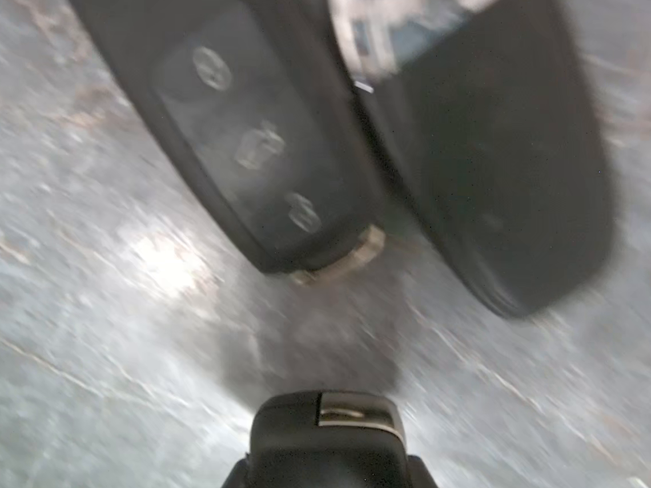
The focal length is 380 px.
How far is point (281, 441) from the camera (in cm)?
7.7
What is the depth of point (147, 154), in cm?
8.2
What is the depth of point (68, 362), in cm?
9.9
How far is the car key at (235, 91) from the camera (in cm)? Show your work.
Real size: about 3.3 cm
Edges: (155, 137), (324, 41)
Apparent size = sqrt((324 - 155)^2 + (137 - 41)^2) = 194 px
Depth = focal length * real size / apparent size = 380 * 3.3 / 194 = 6.5 cm
